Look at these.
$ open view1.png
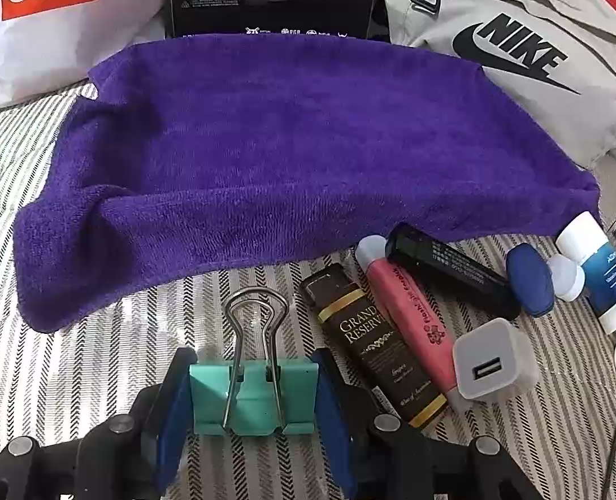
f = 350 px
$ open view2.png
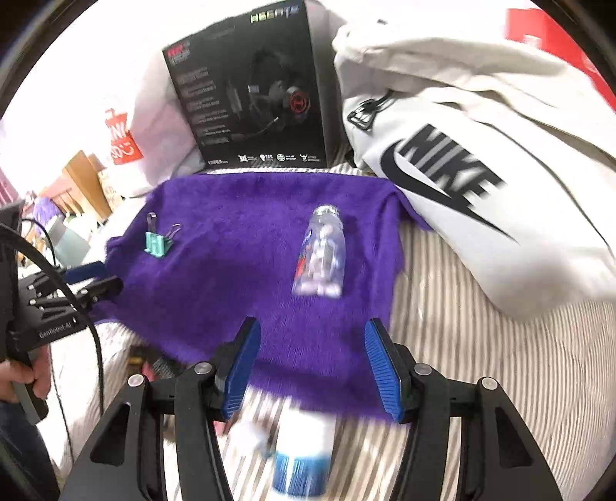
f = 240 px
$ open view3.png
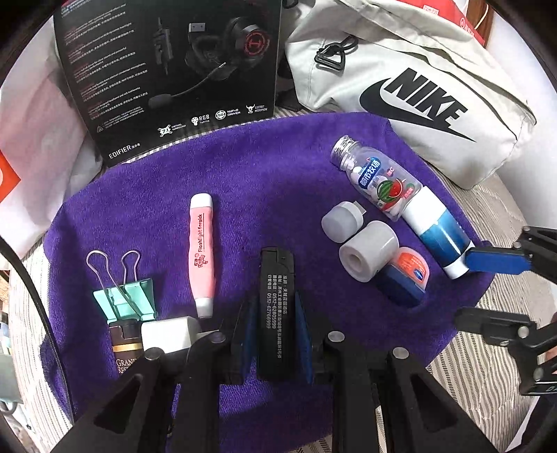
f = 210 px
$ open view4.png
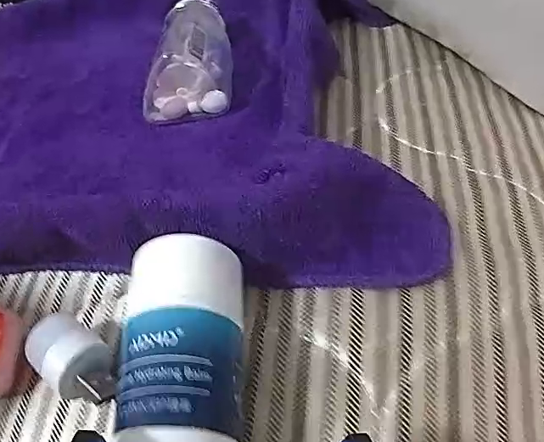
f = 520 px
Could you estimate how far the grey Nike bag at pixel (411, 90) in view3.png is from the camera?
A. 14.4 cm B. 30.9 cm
A
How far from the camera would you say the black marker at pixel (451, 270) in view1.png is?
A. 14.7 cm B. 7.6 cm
A
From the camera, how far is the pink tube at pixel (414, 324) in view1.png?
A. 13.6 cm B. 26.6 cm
A
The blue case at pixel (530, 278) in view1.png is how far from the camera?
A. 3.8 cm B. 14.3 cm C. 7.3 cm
B
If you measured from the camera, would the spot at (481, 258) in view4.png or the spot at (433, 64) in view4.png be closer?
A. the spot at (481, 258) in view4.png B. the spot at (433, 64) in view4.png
A
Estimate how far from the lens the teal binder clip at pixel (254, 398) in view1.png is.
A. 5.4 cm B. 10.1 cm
B
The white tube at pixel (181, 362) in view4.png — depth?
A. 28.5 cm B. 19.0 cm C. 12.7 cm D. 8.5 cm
C
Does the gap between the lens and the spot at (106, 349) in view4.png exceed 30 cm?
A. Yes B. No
B
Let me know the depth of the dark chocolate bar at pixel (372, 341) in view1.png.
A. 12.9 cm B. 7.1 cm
A
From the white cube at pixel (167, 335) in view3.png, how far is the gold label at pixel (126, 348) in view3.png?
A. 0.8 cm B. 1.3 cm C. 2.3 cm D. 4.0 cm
D
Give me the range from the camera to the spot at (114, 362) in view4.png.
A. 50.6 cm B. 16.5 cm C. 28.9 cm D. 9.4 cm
B
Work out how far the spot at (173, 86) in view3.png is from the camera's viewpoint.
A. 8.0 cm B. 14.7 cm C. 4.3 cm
B
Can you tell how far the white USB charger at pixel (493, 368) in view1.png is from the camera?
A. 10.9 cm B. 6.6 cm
A
